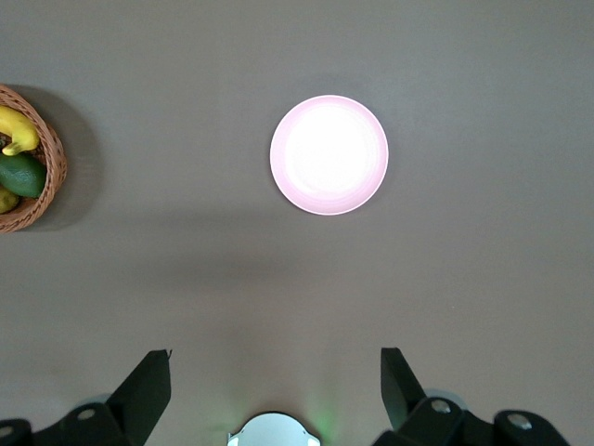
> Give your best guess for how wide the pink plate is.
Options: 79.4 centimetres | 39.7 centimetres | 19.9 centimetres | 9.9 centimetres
19.9 centimetres
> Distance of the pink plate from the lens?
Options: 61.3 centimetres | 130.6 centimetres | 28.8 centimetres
61.3 centimetres
